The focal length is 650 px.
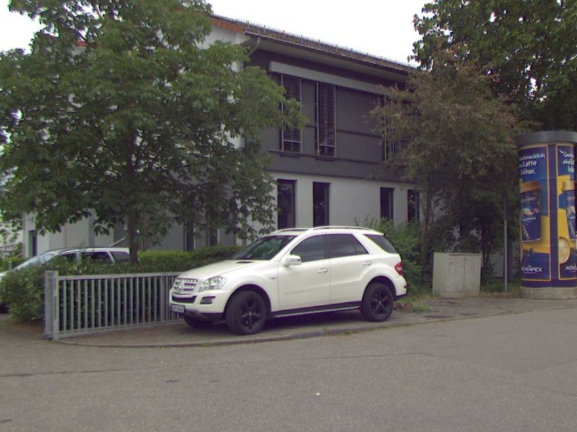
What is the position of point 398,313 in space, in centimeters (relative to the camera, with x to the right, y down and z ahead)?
(232, 196, 1345)

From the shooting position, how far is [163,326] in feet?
40.0

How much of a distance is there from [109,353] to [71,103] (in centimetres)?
539

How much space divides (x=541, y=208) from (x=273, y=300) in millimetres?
8629

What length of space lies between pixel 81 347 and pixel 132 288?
2380 mm

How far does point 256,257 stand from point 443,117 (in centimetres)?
674

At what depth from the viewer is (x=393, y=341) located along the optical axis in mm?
9735

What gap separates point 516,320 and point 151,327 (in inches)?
270

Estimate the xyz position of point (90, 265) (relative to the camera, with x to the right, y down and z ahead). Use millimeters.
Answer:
(-3684, 891, 12345)

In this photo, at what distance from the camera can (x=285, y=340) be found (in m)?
10.2

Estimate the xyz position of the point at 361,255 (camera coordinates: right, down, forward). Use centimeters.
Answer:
(139, 72, 1225)

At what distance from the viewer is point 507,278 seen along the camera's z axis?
2326cm

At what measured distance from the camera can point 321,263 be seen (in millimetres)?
11683

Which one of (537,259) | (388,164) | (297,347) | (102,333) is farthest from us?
(388,164)

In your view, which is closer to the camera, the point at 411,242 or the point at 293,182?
the point at 411,242

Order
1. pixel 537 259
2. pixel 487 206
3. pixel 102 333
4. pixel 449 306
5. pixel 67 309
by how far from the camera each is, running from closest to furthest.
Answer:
pixel 102 333
pixel 67 309
pixel 449 306
pixel 537 259
pixel 487 206

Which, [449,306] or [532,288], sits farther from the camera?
[532,288]

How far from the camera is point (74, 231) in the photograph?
2585 cm

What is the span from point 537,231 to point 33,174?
38.9 ft

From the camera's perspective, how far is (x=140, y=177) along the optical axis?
14.5m

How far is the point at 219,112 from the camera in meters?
13.2

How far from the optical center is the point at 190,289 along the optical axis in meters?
11.0
